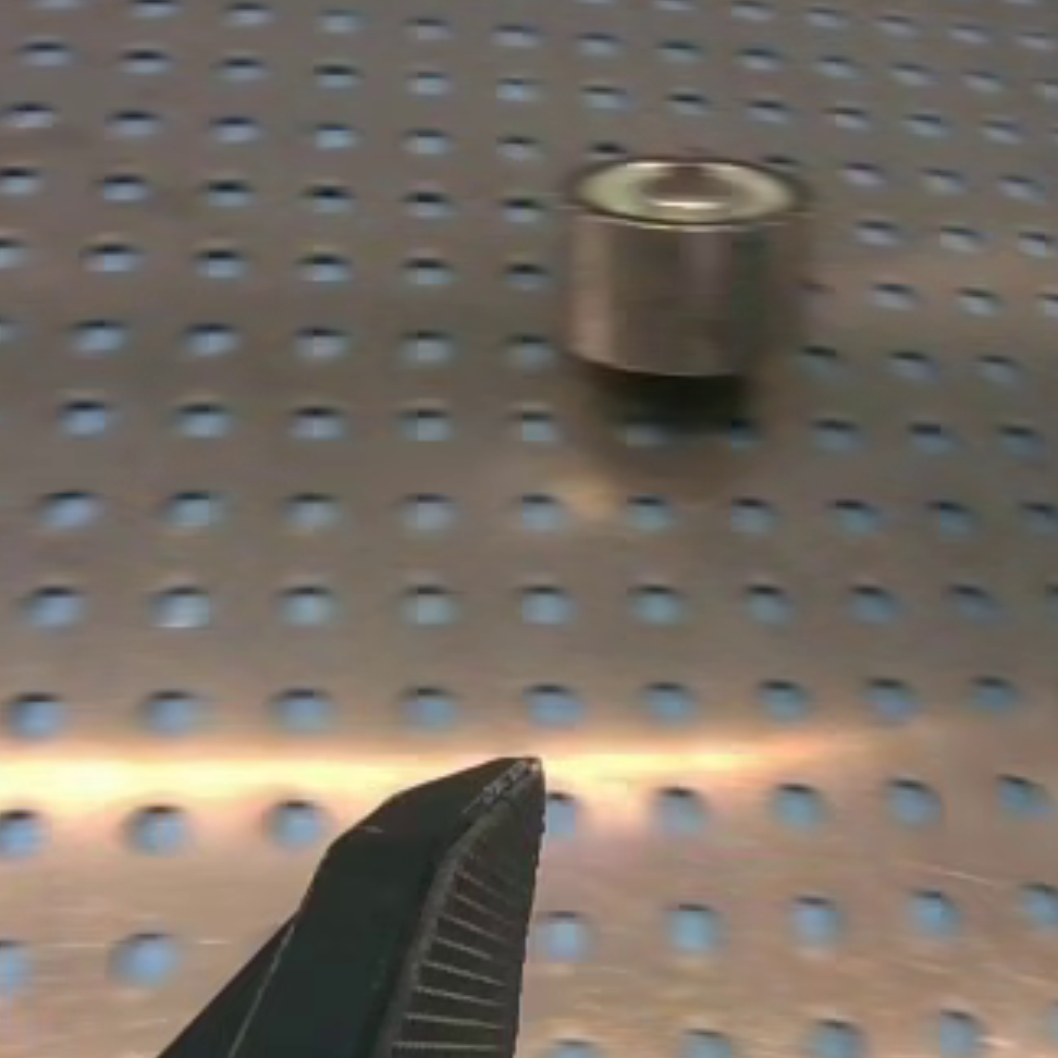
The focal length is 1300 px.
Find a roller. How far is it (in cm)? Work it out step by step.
Position in the image: (684, 259)
Edges: (681, 376), (692, 161)
Size in the image = sqrt((692 - 681)^2 + (376 - 161)^2) = 215 px
True size: about 4.1 cm
Distance = focal length * true size / size in the image = 1300 * 4.1 / 215 = 24.8 cm
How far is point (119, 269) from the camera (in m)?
0.24
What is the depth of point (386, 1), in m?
0.29
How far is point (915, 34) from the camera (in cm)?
32.0
